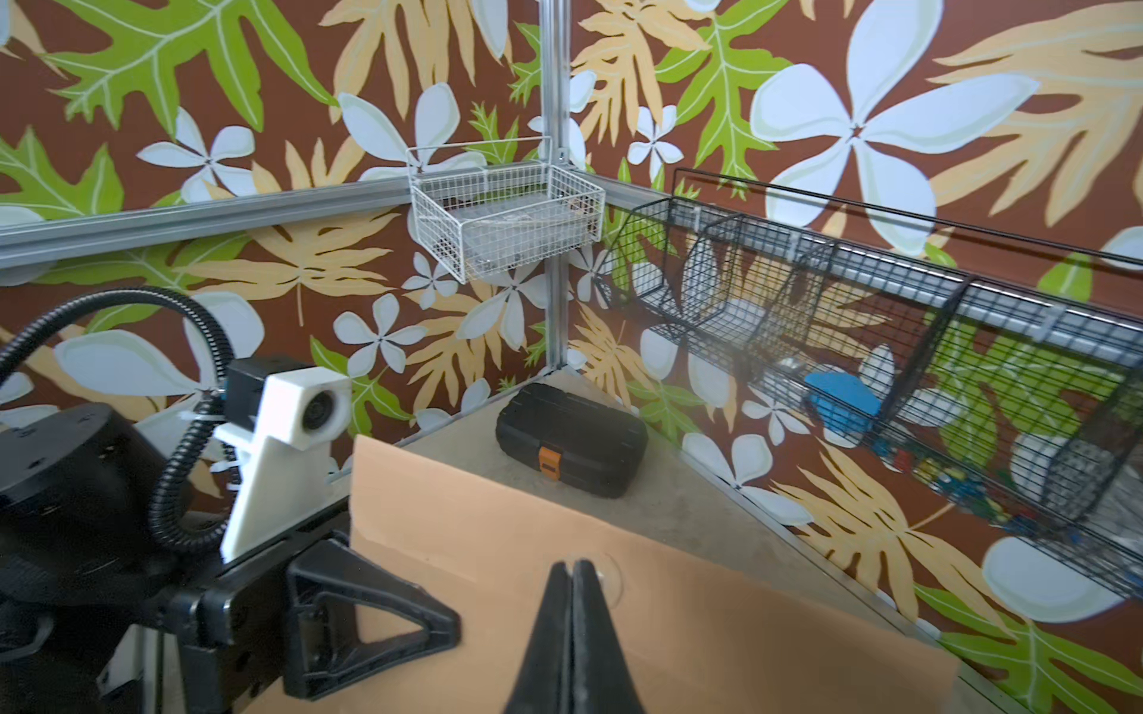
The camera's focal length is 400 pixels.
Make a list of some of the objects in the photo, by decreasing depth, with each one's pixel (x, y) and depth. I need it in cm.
- black plastic case: [589, 445], 65.2 cm
- white wire basket: [481, 221], 55.7 cm

